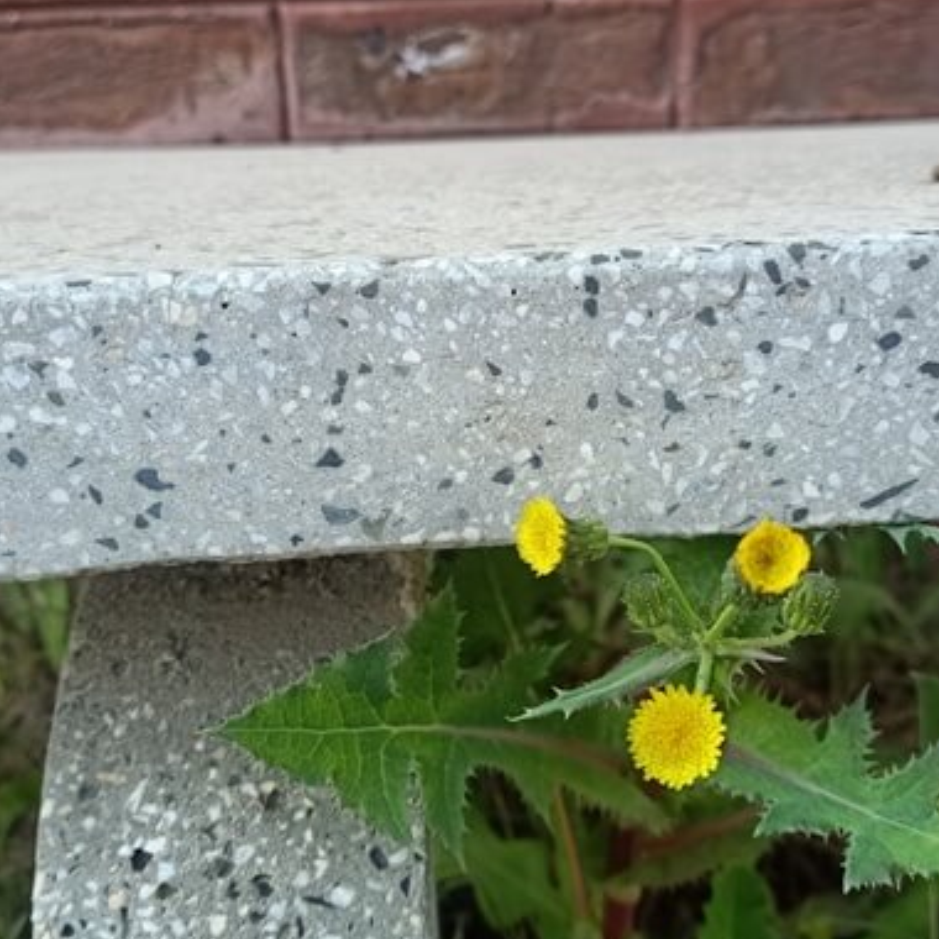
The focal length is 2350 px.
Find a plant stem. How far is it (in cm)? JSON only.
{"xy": [576, 883], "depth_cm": 78.9}
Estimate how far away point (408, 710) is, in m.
0.70
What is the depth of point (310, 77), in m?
0.98
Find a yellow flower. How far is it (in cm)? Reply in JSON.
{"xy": [675, 737], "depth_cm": 64.1}
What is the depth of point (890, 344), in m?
0.66
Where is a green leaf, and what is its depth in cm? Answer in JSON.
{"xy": [428, 730], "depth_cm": 70.7}
